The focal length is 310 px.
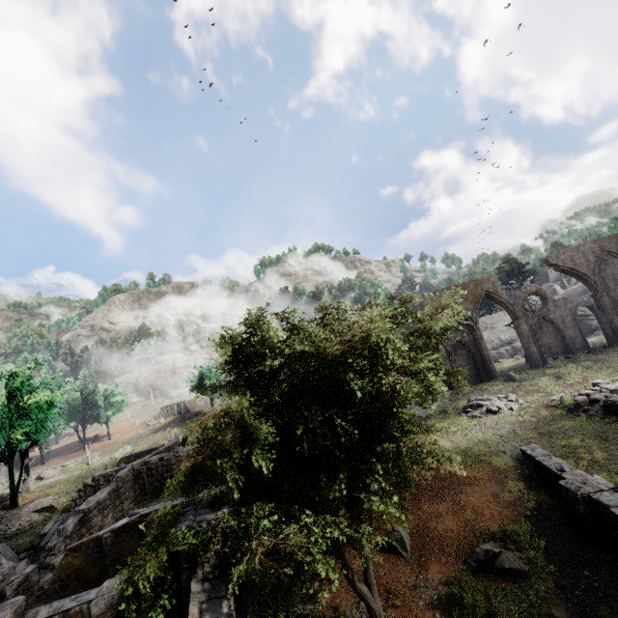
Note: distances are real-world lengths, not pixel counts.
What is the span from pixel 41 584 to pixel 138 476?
8.13 meters

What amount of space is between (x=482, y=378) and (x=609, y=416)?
12.6m

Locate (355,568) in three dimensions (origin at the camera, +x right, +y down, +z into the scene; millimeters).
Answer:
(1769, 9793, 11672)

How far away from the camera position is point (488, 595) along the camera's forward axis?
9438mm

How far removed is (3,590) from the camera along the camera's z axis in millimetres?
6707

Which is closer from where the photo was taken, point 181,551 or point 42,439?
point 181,551

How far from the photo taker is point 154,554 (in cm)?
648

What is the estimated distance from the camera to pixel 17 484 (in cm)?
2367

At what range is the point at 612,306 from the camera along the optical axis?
29.0 meters

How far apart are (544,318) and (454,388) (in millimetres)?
10928

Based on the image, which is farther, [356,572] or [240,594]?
[356,572]

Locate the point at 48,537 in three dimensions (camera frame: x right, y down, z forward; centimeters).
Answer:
(-1516, 1330, 1800)

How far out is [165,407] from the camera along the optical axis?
2260 inches

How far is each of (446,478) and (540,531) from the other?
4.68 meters

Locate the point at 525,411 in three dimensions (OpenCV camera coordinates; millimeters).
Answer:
(14360, 6812, 20469)

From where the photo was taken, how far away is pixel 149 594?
604 centimetres

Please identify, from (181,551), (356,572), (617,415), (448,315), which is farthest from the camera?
(617,415)

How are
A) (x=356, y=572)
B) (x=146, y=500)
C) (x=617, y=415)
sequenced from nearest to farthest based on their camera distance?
(x=356, y=572) < (x=617, y=415) < (x=146, y=500)

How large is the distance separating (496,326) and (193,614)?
47744 mm

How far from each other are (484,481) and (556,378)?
599 inches

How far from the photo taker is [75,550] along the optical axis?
11.7 meters

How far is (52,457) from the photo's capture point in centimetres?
5209
